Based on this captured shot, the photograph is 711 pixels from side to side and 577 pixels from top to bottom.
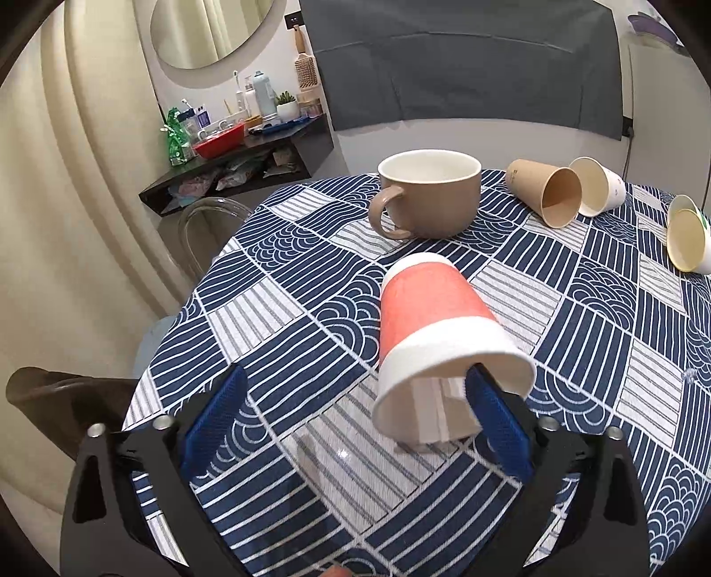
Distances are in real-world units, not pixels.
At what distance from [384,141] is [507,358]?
0.907m

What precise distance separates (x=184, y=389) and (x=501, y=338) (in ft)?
0.700

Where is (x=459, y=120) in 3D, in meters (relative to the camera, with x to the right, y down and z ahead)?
(0.340, -0.549, 0.721)

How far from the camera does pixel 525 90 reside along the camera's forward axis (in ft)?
1.900

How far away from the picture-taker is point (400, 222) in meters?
0.245

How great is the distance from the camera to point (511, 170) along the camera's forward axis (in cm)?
27.0

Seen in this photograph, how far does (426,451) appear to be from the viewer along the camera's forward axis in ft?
0.400

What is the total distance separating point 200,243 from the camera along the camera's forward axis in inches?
39.42

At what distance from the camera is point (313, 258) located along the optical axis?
26.7 cm

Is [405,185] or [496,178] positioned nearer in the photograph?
[405,185]

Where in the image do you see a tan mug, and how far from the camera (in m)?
(429, 200), 0.211 m

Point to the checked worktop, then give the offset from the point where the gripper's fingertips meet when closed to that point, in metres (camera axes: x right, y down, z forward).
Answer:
[311, 284], offset (-0.037, -0.039, 0.107)

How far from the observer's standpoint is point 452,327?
0.096m

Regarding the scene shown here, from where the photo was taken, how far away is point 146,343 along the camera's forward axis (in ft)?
2.168

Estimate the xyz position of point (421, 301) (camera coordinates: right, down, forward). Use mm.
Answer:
(29, 5, 117)

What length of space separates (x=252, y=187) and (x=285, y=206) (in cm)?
43.3

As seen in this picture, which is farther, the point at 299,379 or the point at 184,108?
the point at 184,108

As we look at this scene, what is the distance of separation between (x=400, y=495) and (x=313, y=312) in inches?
5.77

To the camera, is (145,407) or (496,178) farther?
(496,178)
